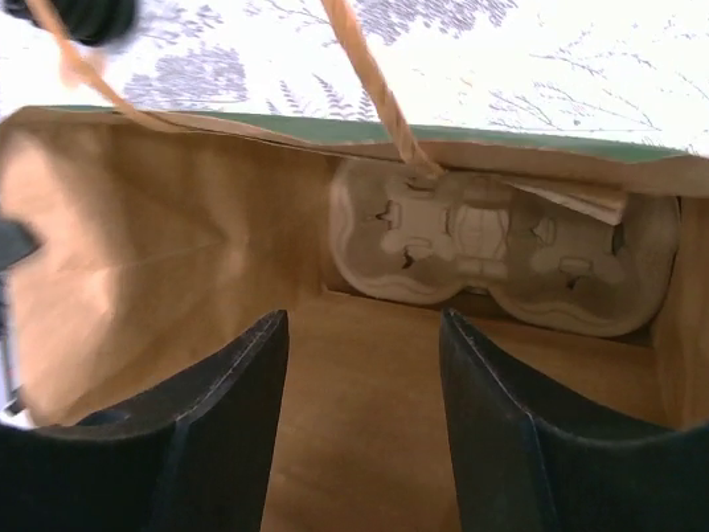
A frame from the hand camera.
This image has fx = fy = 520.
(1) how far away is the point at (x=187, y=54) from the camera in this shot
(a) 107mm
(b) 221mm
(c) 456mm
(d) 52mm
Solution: (c)
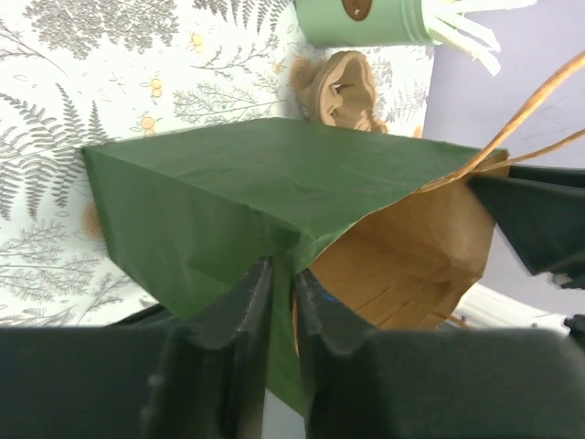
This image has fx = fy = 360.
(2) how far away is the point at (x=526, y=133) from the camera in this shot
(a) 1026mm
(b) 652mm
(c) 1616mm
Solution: (b)
